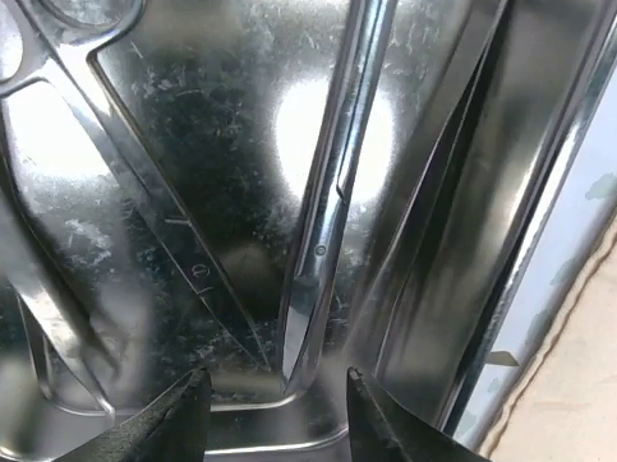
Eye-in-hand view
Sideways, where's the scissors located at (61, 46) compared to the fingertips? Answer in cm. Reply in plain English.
The lateral shift required before the jaws line up with the scissors located at (61, 46) is 4.7 cm to the left.
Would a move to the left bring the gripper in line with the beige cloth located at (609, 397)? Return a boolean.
False
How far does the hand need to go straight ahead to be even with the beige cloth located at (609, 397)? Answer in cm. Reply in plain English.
The forward distance from the fingertips along the tool axis to the beige cloth located at (609, 397) is 3.3 cm.
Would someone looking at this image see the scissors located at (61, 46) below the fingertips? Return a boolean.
False.
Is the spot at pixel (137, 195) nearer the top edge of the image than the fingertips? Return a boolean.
True.
